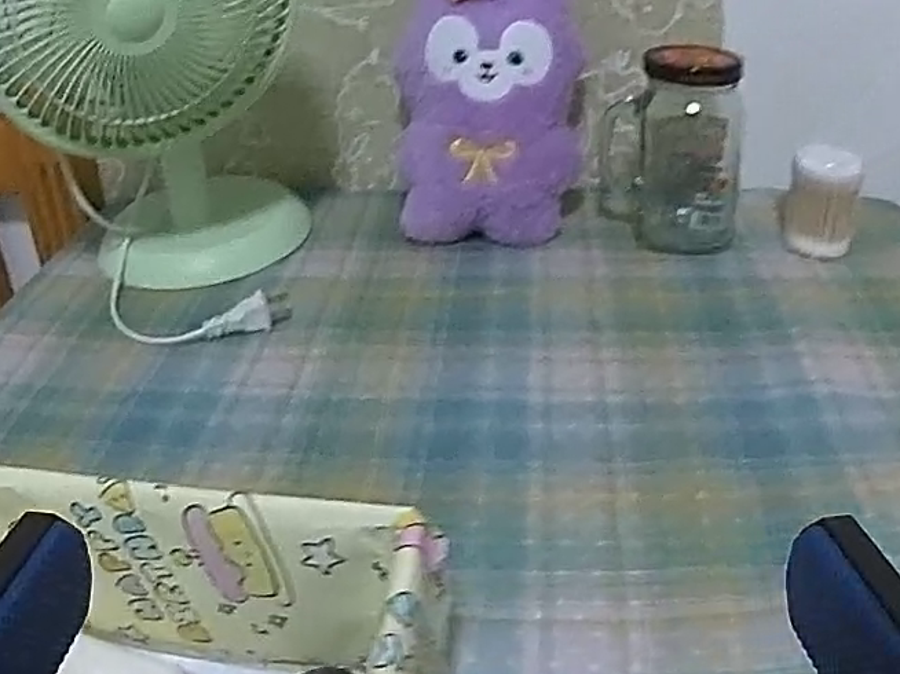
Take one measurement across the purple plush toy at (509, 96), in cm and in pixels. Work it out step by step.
Real size ≈ 12.3 cm
Edge pixels: (403, 96), (571, 96)
Size in pixels = 571 − 403 = 168 px
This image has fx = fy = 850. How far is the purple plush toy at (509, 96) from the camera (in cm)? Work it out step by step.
Depth = focal length × real size / size in pixels = 850 × 12.3 / 168 = 62.2 cm
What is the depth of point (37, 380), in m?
0.50
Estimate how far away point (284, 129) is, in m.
0.72
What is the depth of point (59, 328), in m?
0.55
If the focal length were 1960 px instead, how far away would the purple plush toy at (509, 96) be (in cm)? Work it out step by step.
Depth = focal length × real size / size in pixels = 1960 × 12.3 / 168 = 143.5 cm
